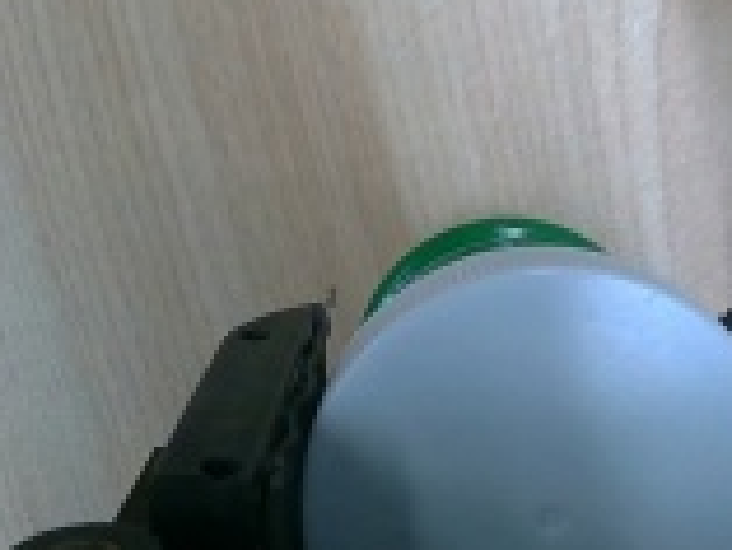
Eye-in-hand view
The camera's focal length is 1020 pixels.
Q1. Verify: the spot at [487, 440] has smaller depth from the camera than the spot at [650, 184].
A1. Yes

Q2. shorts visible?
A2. No

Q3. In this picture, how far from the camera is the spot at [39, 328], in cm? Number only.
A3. 15.1

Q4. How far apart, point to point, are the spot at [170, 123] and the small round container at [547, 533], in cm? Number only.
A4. 9.0

